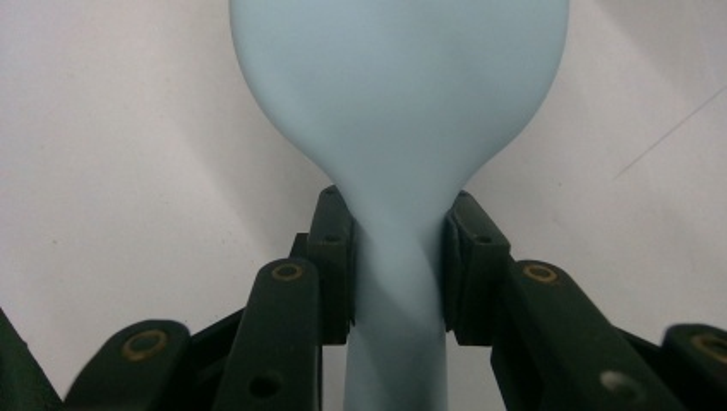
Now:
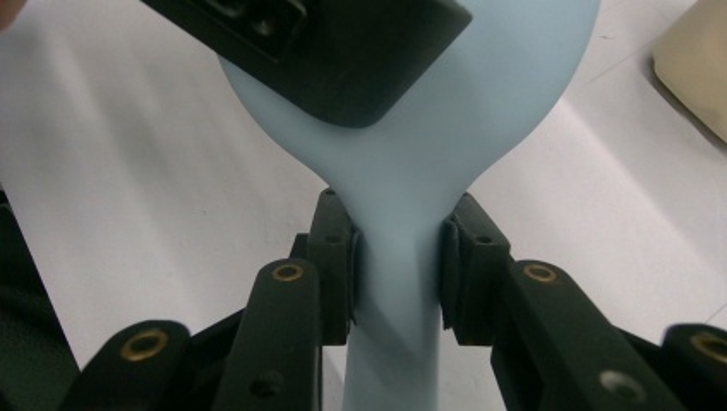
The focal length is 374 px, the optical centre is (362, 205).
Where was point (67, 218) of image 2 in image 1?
out of view
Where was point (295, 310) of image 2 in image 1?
on the gripper
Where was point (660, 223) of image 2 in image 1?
[612, 36]
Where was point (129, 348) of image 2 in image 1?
on the gripper
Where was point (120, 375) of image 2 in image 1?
on the gripper
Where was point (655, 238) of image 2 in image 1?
[604, 55]
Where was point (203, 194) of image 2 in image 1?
[69, 59]
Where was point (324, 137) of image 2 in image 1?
moved
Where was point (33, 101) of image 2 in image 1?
out of view
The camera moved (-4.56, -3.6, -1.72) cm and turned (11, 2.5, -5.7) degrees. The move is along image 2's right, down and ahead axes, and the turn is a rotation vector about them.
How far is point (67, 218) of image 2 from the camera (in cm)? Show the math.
Match in image 1: out of view, so can't triangulate
Estimated depth: about 16.1 cm
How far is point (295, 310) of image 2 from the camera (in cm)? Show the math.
Match in image 1: it moves with the camera, so can't triangulate
Estimated depth: about 6.2 cm
